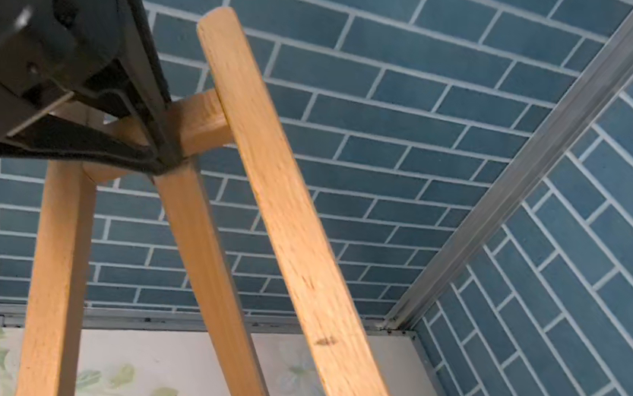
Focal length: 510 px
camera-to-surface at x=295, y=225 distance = 17.2 cm
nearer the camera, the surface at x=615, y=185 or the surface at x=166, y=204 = the surface at x=166, y=204
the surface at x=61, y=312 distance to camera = 16.5 cm
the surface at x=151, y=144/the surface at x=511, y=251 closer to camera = the surface at x=151, y=144
